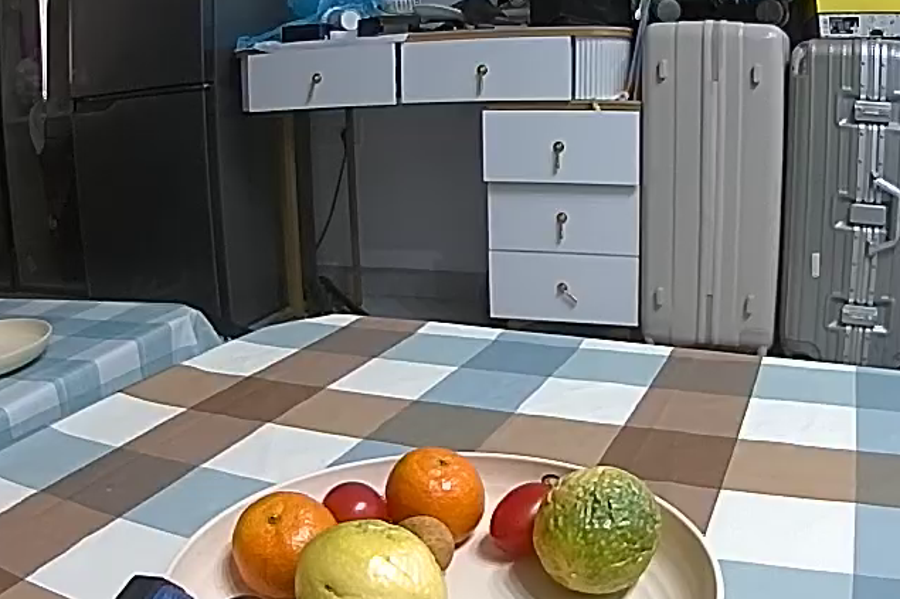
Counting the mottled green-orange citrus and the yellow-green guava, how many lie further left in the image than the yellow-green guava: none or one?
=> None.
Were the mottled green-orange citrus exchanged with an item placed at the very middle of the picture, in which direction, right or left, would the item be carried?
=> Right.
